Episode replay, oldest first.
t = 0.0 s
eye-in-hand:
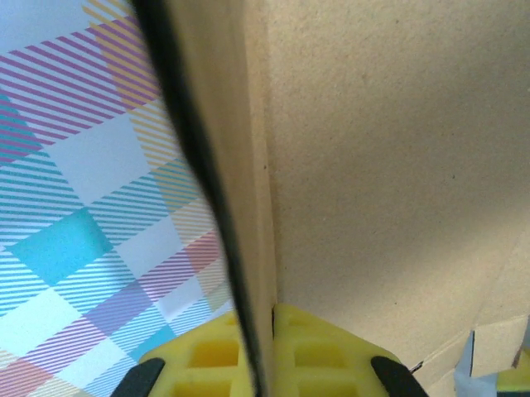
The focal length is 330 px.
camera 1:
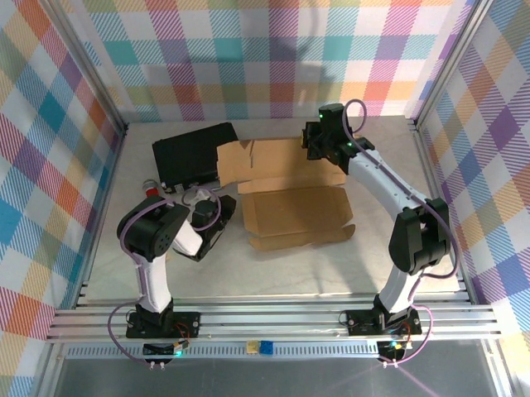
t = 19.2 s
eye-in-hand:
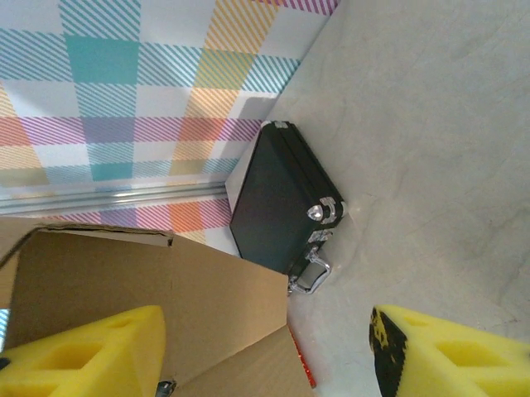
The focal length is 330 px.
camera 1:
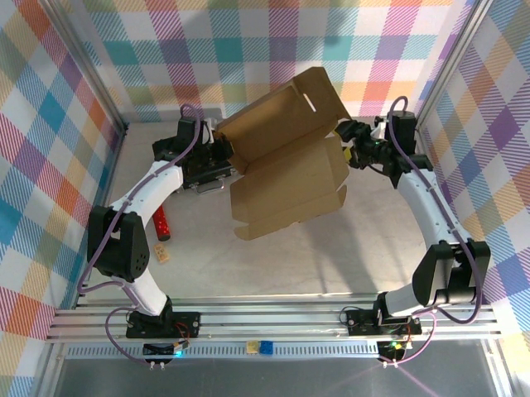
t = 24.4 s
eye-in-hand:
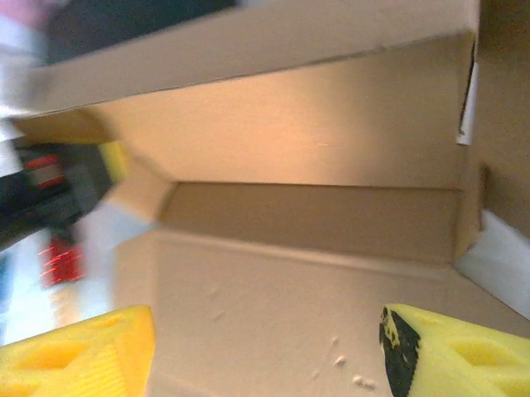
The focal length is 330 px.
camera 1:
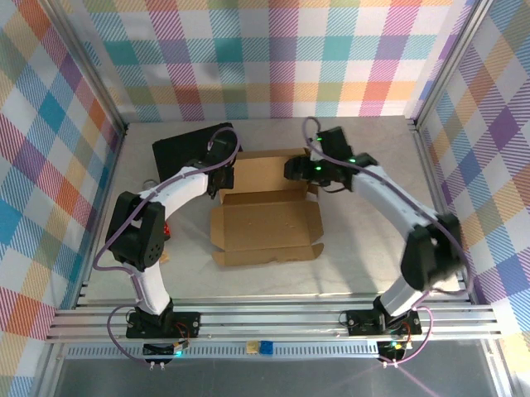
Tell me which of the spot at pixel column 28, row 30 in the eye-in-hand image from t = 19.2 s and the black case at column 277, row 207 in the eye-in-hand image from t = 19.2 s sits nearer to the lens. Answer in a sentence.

The nearer one is the spot at pixel column 28, row 30 in the eye-in-hand image from t = 19.2 s.

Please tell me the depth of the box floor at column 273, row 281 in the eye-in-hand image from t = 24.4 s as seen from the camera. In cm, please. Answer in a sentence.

The camera is 29.1 cm from the box floor at column 273, row 281 in the eye-in-hand image from t = 24.4 s.

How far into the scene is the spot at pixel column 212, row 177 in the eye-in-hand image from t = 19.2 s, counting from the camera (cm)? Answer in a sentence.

The depth is 92.4 cm.

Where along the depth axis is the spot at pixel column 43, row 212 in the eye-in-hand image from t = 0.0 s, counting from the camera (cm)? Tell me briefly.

Looks like 35.1 cm.

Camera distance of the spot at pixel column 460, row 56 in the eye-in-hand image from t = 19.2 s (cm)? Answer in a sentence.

It's roughly 30.1 cm from the lens.

